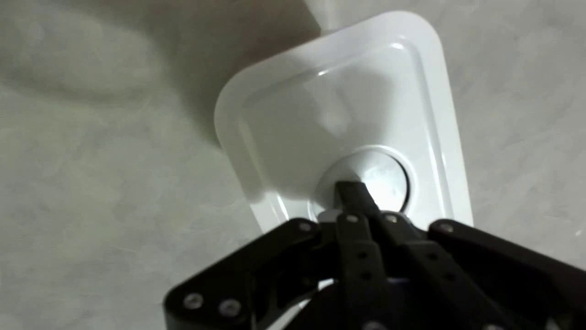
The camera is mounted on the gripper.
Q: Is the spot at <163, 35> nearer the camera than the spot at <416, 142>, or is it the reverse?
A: The spot at <416, 142>
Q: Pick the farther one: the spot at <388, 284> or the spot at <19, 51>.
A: The spot at <19, 51>
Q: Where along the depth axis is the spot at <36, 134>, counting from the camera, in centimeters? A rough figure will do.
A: 29 cm
